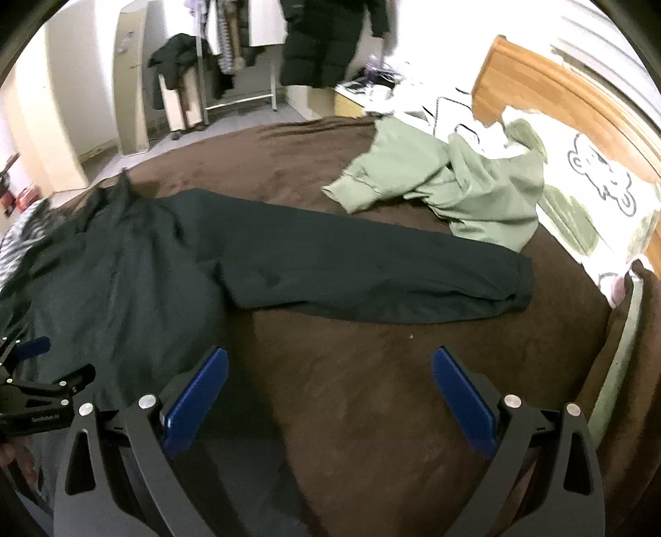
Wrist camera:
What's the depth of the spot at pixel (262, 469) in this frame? 7.9 inches
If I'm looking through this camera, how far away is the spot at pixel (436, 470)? 8.8 inches
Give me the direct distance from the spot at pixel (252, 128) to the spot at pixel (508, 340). 30.6 inches
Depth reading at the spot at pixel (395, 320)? 12.9 inches
